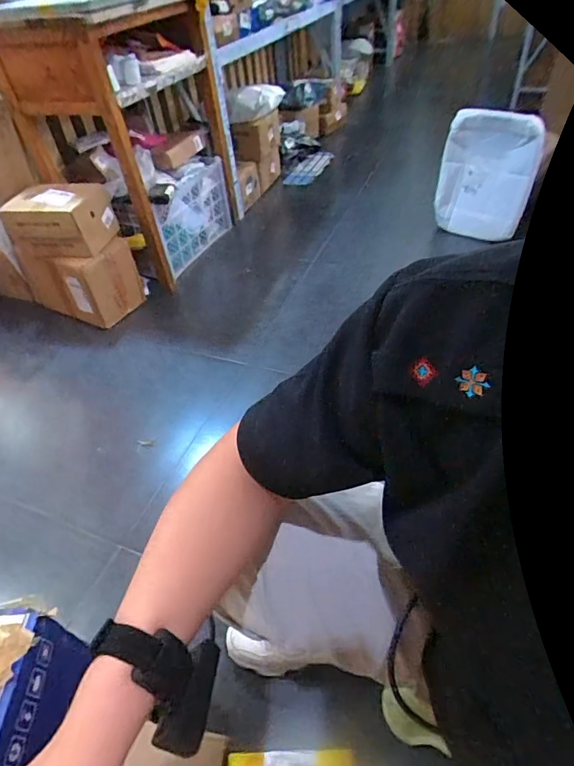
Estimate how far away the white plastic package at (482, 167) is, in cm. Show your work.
Edge pixels: (501, 110), (475, 240)
Physical span ≈ 42.9 cm
Span in pixels = √((501 − 475)² + (240 − 110)²) = 133 px
Focal length ≈ 450 px
Distance = focal length × physical span ÷ span in pixels = 450 × 42.9 ÷ 133 = 145.2 cm
